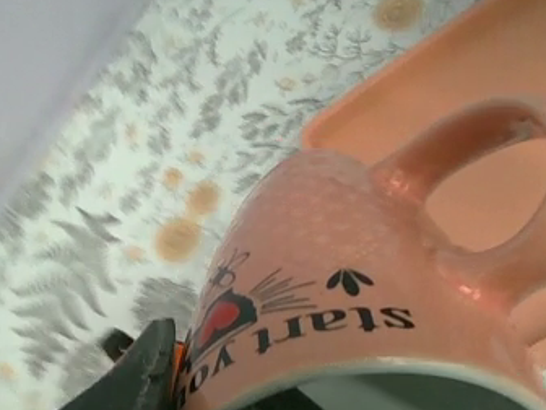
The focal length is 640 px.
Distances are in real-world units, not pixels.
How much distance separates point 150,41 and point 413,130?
0.276 m

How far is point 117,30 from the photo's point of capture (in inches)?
24.72

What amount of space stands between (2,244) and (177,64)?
236 millimetres

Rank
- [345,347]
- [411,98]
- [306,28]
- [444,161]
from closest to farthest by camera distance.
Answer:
1. [345,347]
2. [444,161]
3. [411,98]
4. [306,28]

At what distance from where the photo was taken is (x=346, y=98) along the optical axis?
487 mm

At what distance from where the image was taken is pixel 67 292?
0.534 meters

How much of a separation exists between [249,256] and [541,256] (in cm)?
5.0

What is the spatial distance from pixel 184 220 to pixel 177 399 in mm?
428

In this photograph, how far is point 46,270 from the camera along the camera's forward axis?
0.549 metres

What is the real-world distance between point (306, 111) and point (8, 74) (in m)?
0.263

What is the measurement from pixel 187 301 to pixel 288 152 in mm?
146

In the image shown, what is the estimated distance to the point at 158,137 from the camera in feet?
1.867

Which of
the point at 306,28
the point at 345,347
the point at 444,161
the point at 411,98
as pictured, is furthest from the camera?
the point at 306,28

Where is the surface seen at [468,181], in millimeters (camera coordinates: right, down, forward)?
(135, -16, 461)

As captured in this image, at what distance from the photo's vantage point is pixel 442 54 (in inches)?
19.64

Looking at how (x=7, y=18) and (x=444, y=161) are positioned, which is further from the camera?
(x=7, y=18)

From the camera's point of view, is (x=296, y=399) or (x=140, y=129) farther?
(x=140, y=129)

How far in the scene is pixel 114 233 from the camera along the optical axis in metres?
0.543

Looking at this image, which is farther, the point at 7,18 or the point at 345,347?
the point at 7,18

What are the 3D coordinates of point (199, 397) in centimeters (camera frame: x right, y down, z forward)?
(-1.2, 3.0, 9.8)

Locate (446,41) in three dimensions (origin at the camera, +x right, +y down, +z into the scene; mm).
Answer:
(126, -119, 490)

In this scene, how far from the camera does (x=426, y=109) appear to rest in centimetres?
49.2

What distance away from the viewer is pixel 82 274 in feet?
1.764
